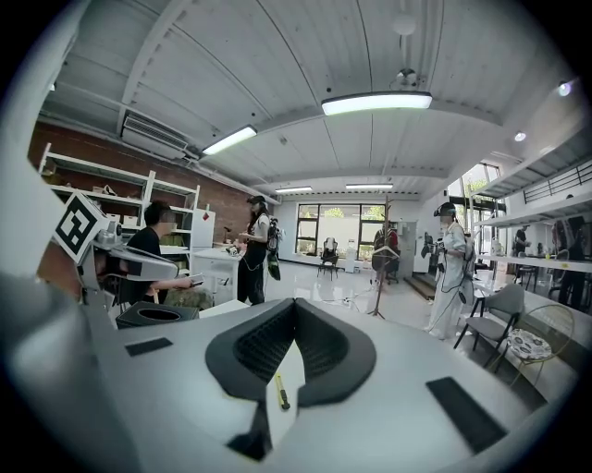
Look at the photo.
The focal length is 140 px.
Q: How far is the surface at (243, 208) from where the picture was taken?
A: 461 centimetres
Q: For this image, is the surface at (230, 309) less than 100 centimetres away from the camera? Reply YES or NO.
A: YES
Q: Can you tell me whether the surface at (399, 274) or the surface at (279, 195) is closer to the camera?
A: the surface at (399, 274)
Q: What's the camera's distance to the surface at (248, 112)?
A: 166 centimetres
